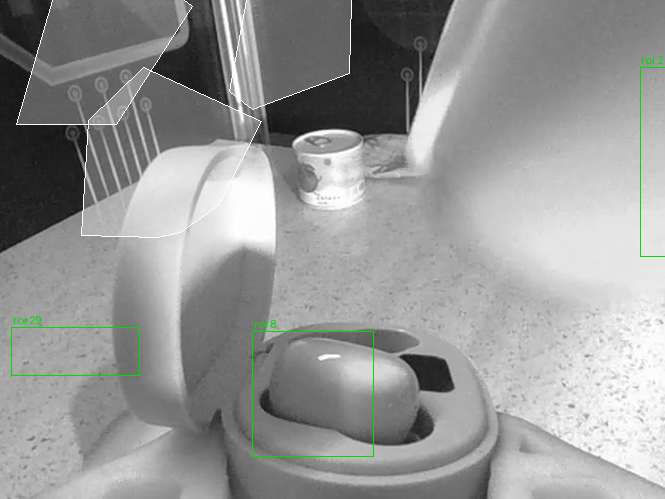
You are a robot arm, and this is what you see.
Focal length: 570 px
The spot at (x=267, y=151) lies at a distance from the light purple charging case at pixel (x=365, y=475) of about 74.1 centimetres.
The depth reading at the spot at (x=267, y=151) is 78.2 centimetres.
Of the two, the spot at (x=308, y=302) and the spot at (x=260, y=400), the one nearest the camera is the spot at (x=260, y=400).
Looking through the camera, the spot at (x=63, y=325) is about 46.2 centimetres away.
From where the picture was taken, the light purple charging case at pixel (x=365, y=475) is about 6.5 centimetres away.
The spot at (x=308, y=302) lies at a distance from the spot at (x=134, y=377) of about 39.6 centimetres.
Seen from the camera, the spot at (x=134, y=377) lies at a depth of 6.5 centimetres.
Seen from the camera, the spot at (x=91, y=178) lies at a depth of 66.6 centimetres.
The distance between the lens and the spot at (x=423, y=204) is 59.6 centimetres.
